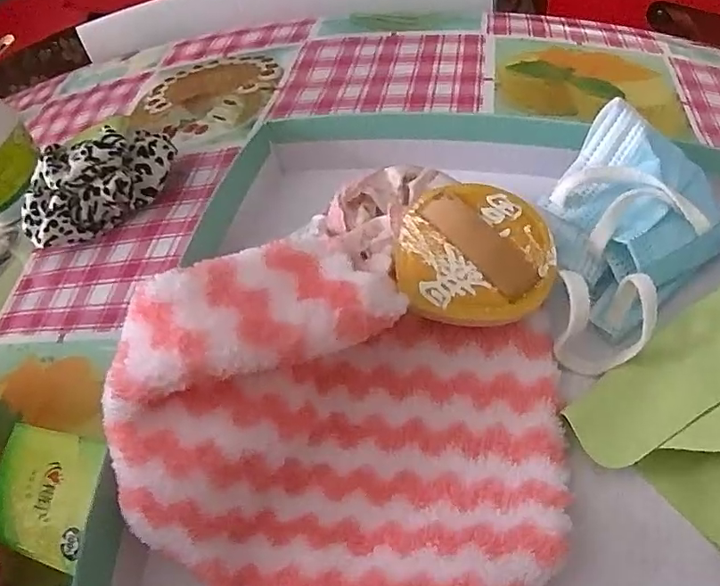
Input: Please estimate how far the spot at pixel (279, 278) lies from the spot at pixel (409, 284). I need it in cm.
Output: The estimated distance from the spot at pixel (409, 284) to the spot at pixel (279, 278) is 4.1 cm.
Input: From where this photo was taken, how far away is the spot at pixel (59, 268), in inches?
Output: The camera is separated from the spot at pixel (59, 268) by 10.5 in.
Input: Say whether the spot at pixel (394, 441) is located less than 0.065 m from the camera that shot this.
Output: nope
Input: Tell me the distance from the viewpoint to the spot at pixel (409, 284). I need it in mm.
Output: From the lens, the spot at pixel (409, 284) is about 162 mm away.
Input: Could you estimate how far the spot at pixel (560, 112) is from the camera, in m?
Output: From the viewpoint of this photo, the spot at pixel (560, 112) is 0.274 m away.
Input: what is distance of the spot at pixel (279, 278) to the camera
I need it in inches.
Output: From where the picture was taken, the spot at pixel (279, 278) is about 5.5 in away.
